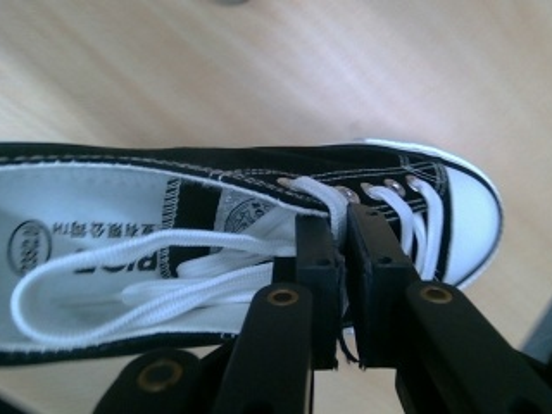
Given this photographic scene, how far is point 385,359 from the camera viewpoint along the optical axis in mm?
76

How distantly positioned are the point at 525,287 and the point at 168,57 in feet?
0.85

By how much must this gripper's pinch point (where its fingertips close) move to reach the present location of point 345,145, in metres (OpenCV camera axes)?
(0.021, -0.040, 0.090)

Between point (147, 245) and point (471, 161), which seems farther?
point (471, 161)

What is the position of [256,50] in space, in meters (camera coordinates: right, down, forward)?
(-0.010, -0.085, 0.205)

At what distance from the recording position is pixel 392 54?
0.710ft

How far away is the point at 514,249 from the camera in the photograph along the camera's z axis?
0.764 ft

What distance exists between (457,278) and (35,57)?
0.809 feet

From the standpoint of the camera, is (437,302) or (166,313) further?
(166,313)

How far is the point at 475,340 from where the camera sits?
0.06m

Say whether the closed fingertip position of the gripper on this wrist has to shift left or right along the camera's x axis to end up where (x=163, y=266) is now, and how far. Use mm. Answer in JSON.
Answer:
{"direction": "left", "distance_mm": 60}

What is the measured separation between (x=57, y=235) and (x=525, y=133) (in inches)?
10.40

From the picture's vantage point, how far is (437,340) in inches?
2.18

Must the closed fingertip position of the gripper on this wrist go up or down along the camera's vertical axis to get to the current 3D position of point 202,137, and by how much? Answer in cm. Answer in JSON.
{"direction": "up", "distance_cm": 4.4}

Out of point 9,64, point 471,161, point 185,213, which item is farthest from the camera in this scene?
point 471,161

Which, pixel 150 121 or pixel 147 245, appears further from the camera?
pixel 150 121

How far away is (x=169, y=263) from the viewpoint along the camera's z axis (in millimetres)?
148

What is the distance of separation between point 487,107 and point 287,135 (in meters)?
0.13

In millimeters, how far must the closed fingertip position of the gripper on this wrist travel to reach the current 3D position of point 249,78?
125

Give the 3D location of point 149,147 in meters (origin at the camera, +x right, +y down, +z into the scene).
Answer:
(-0.065, -0.031, 0.199)

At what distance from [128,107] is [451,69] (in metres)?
0.19

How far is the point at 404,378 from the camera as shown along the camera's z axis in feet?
0.23

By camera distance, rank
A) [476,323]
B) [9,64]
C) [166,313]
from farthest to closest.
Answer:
[9,64], [166,313], [476,323]

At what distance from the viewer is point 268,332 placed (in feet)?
0.20

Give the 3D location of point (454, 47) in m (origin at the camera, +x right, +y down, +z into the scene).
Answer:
(0.110, -0.098, 0.222)

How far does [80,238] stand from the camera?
144 mm

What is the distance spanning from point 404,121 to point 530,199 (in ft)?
0.34
